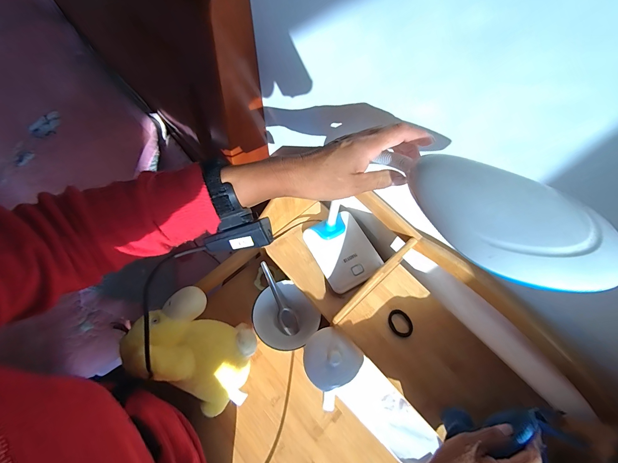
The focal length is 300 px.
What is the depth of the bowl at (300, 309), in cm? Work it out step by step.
Edge pixels: (259, 293), (306, 342)
True span across the view ≈ 12.9 cm
Span in the image = √((306 - 259)² + (342 - 293)²) = 68 px
Distance from the camera = focal length · true span / span in the image = 300 · 12.9 / 68 = 56.9 cm
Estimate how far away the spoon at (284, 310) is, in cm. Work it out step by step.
Edge pixels: (264, 261), (290, 335)
True span across the view ≈ 15.2 cm
Span in the image = √((290 - 264)² + (335 - 261)²) = 78 px
Distance from the camera = focal length · true span / span in the image = 300 · 15.2 / 78 = 58.5 cm
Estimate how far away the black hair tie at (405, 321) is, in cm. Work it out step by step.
Edge pixels: (400, 309), (400, 337)
True span across the view ≈ 4.5 cm
Span in the image = 337 - 309 = 28 px
Distance from the camera = focal length · true span / span in the image = 300 · 4.5 / 28 = 48.2 cm
